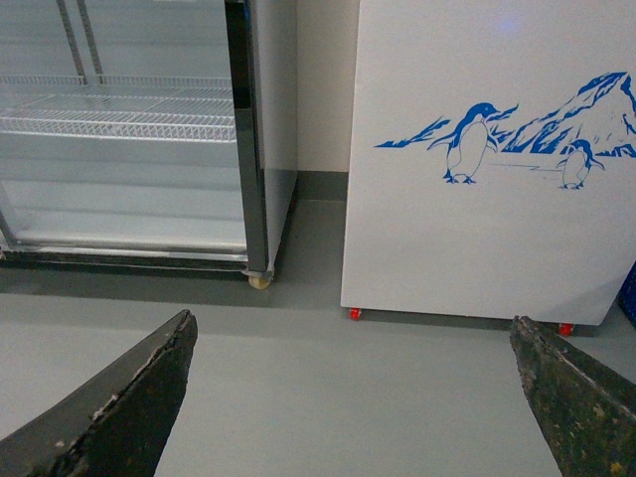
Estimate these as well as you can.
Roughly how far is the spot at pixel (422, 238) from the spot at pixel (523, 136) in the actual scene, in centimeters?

Around 22.2 cm

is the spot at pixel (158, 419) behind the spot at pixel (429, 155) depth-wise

No

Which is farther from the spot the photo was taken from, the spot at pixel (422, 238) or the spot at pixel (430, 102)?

The spot at pixel (422, 238)

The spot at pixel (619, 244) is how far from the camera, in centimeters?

Around 66.2 cm

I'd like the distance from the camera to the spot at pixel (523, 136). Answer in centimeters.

Around 58.9 cm

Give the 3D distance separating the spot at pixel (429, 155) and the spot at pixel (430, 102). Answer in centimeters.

Around 8.6 cm

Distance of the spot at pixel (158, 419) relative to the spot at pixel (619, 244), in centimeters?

Around 79.5 cm

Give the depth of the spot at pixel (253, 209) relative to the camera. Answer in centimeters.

Around 72.8 cm

